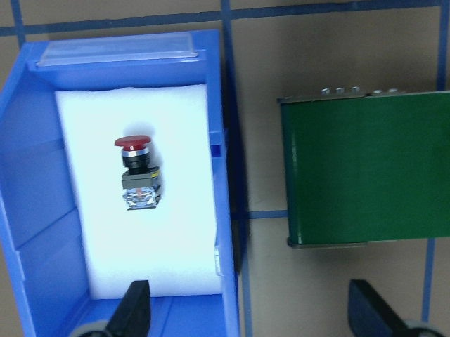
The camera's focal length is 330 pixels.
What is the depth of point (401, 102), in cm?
31.0
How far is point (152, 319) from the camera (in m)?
0.36
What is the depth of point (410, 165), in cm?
32.4
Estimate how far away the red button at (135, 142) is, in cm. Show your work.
Physical size ≈ 3.5 cm
Edge pixels: (116, 145), (150, 141)
Size in the image = √((150 - 116)² + (145 - 141)²) = 34 px
Depth = focal length × physical size / size in the image = 330 × 3.5 / 34 = 34.0 cm
